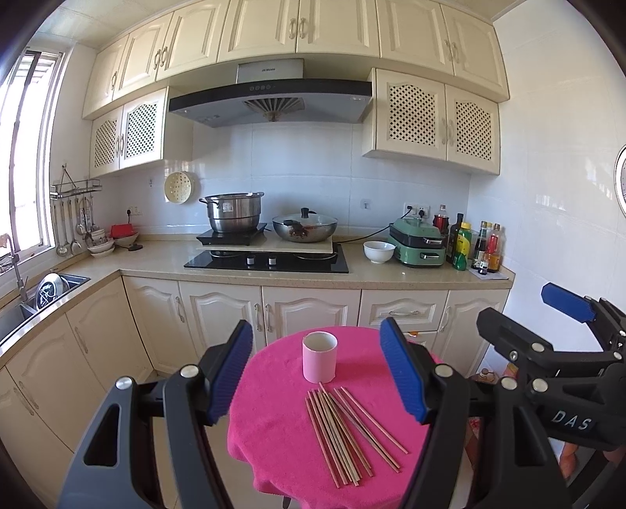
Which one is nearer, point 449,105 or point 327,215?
point 449,105

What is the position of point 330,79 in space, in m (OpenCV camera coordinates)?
(0.058, -0.690, 0.718)

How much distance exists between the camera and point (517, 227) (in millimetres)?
853

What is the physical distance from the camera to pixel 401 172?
1.285 m

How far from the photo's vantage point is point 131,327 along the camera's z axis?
39.37 inches

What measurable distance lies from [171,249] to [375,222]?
122.3cm

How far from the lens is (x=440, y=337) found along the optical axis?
1003 mm

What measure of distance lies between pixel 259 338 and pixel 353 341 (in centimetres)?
50.2

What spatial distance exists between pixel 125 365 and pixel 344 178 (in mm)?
1624

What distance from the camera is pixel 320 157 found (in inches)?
50.19

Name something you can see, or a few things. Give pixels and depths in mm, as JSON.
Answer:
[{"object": "cup", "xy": [320, 362], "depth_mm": 502}]

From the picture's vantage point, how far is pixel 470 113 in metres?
0.862

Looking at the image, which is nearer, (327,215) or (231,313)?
(231,313)

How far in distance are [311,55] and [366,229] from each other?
1004mm

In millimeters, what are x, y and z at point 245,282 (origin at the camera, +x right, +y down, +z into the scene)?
(-274, 78, 923)

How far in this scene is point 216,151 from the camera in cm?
127.0

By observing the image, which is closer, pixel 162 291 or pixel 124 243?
pixel 162 291

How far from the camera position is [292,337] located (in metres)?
0.698
